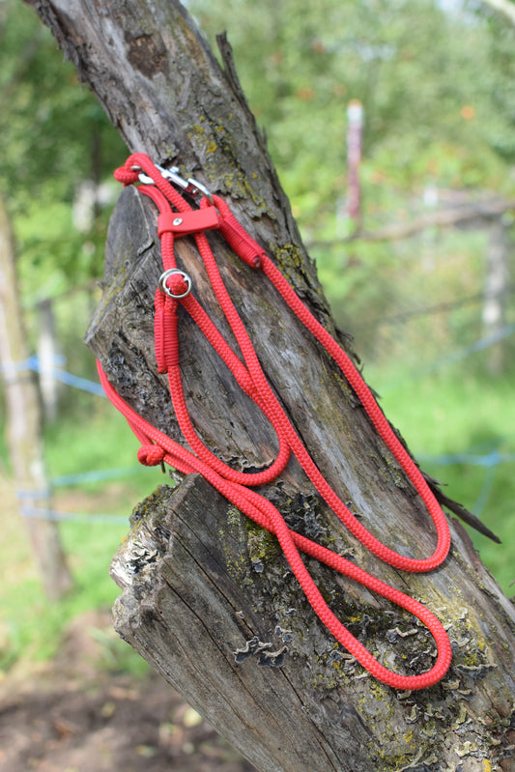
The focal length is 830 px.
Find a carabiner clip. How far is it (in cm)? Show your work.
Pixel: (179, 182)
Endpoints: (141, 172), (210, 192)
Apparent span = √((210 − 141)² + (192 − 172)²) = 72 px
True span ≈ 6.0 cm
Depth = focal length × true span / apparent span = 830 × 6.0 / 72 = 69.2 cm
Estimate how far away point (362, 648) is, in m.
0.614
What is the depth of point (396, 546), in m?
0.660
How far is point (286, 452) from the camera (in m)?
0.653
